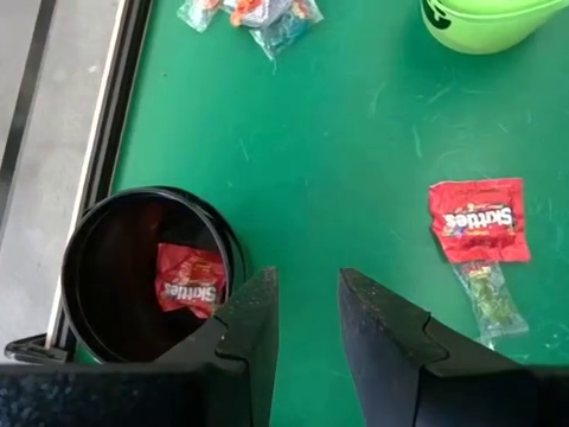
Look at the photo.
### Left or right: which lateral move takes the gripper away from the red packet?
Right

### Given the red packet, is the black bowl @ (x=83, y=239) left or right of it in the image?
Left

